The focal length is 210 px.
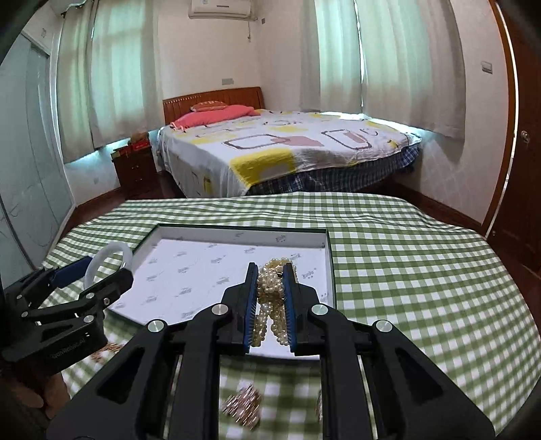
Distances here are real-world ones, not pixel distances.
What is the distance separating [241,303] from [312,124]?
137.1 centimetres

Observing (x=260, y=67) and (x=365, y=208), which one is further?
(x=260, y=67)

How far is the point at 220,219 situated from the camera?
0.439 metres

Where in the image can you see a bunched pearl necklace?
[269,288]

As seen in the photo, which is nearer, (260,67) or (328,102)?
(328,102)

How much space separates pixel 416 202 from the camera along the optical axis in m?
1.399

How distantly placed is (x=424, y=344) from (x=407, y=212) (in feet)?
1.203

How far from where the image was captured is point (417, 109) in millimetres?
1062

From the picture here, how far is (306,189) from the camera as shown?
725 mm

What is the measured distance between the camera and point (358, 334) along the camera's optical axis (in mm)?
66

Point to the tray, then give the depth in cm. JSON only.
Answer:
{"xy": [237, 232], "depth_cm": 36.0}

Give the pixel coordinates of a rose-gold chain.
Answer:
(243, 408)

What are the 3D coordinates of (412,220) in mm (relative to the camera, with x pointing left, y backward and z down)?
(-341, -422, 4)

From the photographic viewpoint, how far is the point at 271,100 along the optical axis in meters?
2.529

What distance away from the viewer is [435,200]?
1.272m

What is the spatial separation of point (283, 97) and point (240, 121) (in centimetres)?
103.1

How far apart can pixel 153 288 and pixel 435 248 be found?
51.2cm

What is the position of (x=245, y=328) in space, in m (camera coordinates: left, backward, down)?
(0.010, -0.071, 0.042)

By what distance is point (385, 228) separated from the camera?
36.8cm

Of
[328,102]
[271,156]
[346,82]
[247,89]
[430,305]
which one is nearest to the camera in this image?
[430,305]
